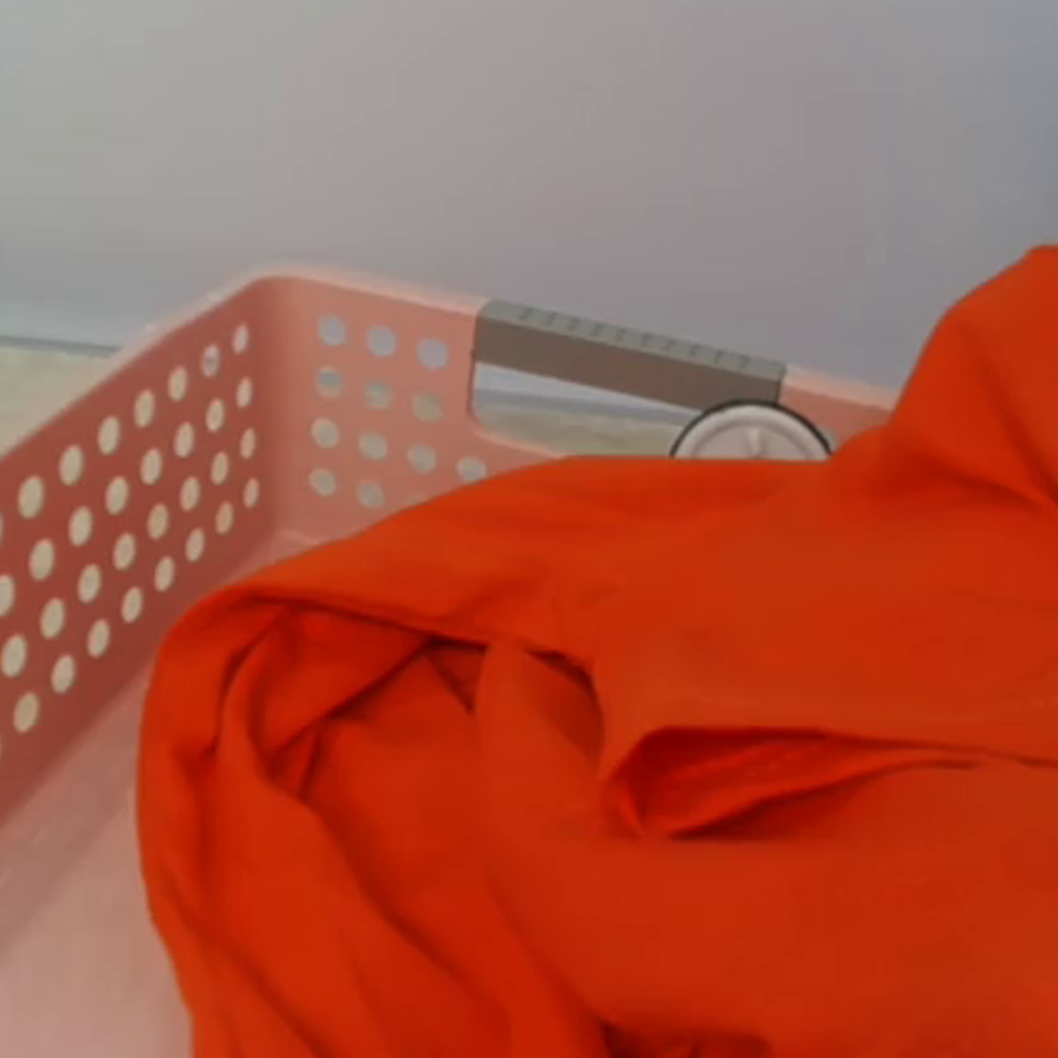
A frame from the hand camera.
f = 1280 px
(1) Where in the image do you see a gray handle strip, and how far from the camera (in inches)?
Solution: (626,351), 13 in
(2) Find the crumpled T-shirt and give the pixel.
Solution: (756,716)
